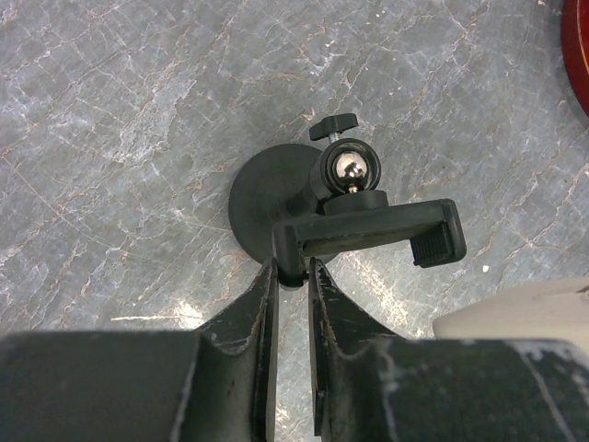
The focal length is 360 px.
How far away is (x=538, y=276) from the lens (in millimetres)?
362

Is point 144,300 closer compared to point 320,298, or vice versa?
point 320,298

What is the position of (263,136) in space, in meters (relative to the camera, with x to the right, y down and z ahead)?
(-0.032, -0.076, 0.323)

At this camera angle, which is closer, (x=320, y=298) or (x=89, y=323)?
(x=320, y=298)

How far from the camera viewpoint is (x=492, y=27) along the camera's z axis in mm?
367

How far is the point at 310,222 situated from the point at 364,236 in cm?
2.2

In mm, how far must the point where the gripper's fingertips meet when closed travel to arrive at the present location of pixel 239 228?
169

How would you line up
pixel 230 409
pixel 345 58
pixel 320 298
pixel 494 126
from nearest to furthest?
1. pixel 230 409
2. pixel 320 298
3. pixel 345 58
4. pixel 494 126

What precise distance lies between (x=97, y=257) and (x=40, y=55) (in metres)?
0.173

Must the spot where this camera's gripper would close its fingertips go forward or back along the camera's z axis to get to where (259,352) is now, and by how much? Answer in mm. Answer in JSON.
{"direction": "back", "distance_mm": 82}

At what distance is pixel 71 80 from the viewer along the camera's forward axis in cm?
29.8

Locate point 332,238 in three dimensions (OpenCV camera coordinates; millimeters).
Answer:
(12, 6, 135)

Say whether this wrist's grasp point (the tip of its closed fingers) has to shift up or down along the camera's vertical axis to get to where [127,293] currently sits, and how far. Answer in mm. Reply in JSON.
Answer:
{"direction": "down", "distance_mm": 40}

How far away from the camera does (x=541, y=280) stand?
1.187 ft

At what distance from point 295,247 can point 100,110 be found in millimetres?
259

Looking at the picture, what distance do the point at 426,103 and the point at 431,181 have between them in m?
0.077

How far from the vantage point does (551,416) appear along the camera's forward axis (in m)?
0.030

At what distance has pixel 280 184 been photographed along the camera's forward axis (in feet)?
1.037

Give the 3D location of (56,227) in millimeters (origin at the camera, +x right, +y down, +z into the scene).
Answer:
(-198, 5, 291)

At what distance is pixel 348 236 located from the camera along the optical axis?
0.134m

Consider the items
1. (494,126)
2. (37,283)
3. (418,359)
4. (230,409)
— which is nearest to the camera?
(418,359)

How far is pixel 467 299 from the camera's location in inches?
13.69

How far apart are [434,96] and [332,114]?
0.107 metres

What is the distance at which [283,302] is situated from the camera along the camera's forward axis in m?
0.319

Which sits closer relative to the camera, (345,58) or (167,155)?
(167,155)

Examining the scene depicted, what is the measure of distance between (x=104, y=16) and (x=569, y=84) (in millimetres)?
460

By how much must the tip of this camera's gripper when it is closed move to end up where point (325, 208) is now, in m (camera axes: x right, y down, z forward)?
(0.012, -0.024, 0.005)
